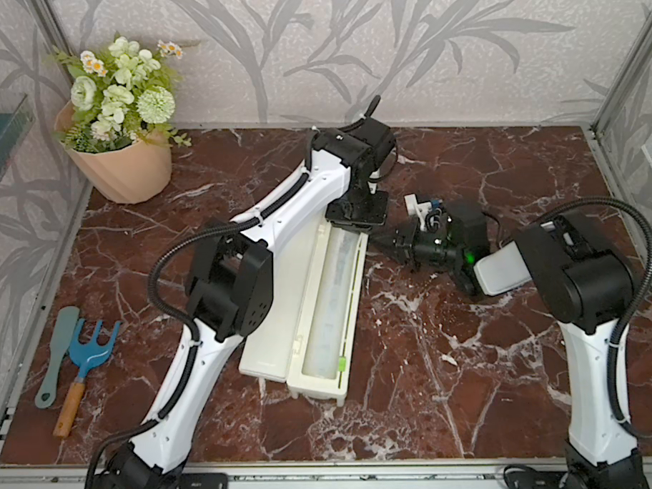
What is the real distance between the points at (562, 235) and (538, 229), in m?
0.053
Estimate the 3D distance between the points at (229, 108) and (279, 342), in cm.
60.9
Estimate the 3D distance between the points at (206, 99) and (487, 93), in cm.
64.8
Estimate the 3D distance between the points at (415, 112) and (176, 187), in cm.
57.1
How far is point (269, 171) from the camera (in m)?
1.153
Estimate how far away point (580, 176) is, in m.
1.148
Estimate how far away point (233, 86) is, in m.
1.187
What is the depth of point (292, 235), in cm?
65.2
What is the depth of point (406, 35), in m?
1.094
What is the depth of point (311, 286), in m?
0.890
